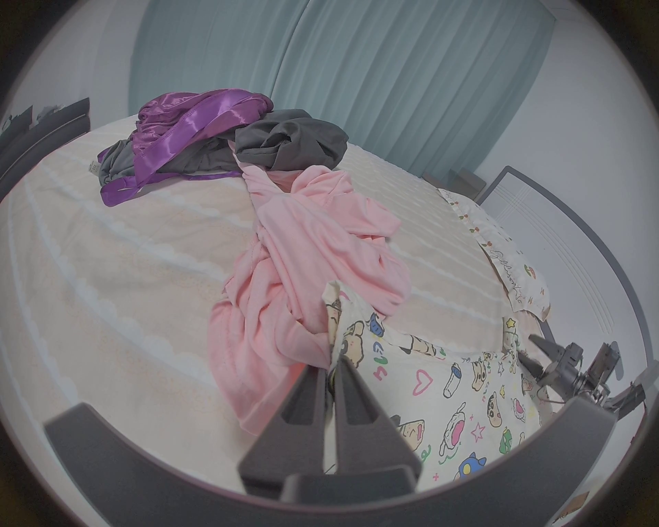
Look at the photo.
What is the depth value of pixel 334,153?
~29.6 cm
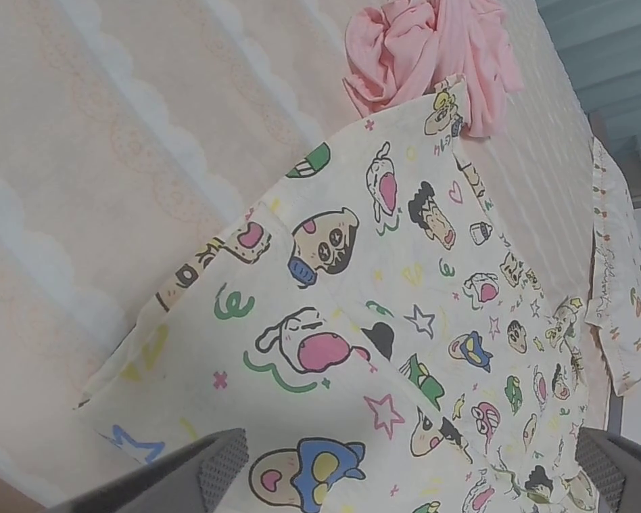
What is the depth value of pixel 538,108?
~56.9 cm
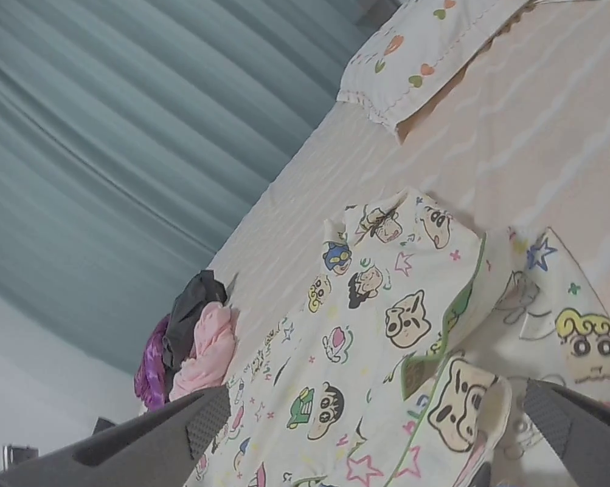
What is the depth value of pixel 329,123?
~107.8 cm
